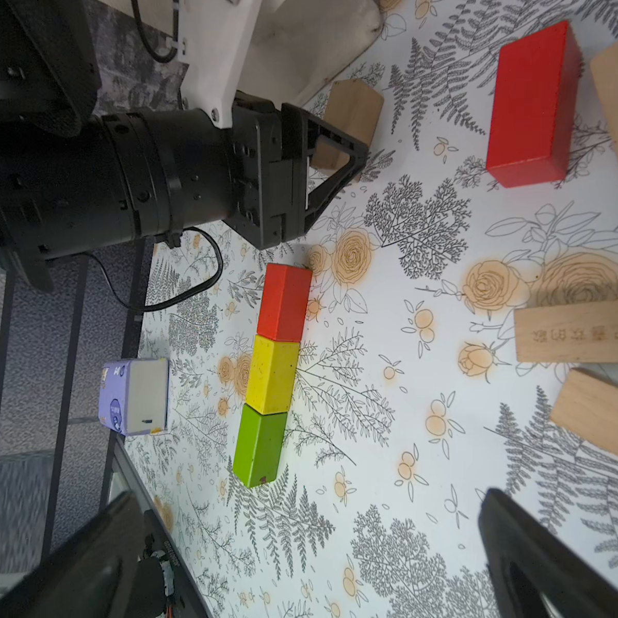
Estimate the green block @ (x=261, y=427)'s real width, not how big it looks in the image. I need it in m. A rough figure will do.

0.04 metres

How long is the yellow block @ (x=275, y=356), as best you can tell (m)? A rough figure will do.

0.06 metres

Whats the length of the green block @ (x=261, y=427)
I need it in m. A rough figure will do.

0.06 metres

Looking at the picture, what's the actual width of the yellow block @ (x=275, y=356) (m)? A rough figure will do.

0.04 metres

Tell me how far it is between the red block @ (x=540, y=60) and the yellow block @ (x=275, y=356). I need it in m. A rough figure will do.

0.24 metres

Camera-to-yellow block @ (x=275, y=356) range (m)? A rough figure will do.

0.29 metres

